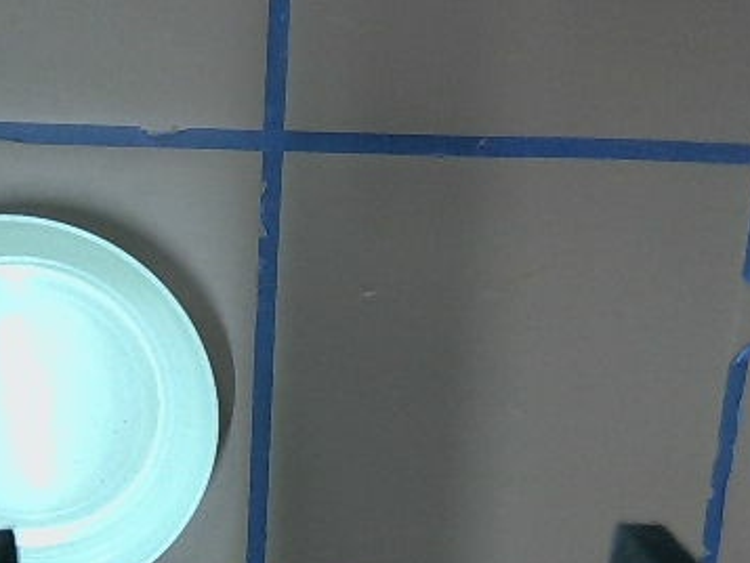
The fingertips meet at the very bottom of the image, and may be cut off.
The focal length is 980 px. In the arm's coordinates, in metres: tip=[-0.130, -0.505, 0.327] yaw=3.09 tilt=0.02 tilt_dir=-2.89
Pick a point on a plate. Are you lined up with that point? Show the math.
Plate: pixel (11, 377)
Where the gripper would land: (266, 260)
Offset right in the picture ~ -0.127 m
Offset up in the picture ~ -0.056 m
Picture right, in the arm's axes = (cos(yaw), sin(yaw)) = (cos(3.09), sin(3.09)) = (-0.999, 0.052)
Picture up, in the arm's axes = (-sin(yaw), cos(yaw)) = (-0.052, -0.999)
Move = offset right * picture right + offset up * picture up = -0.127 * (-0.999, 0.052) + (-0.056) * (-0.052, -0.999) = (0.130, 0.049) m
Goal = tip + move = (-0.130, -0.505) + (0.130, 0.049) = (0.000, -0.456) m
Length of the move = sqrt(0.130**2 + 0.049**2) = 0.139 m
Lined up (within 0.02 m)? 0.139 >= 0.02, so no
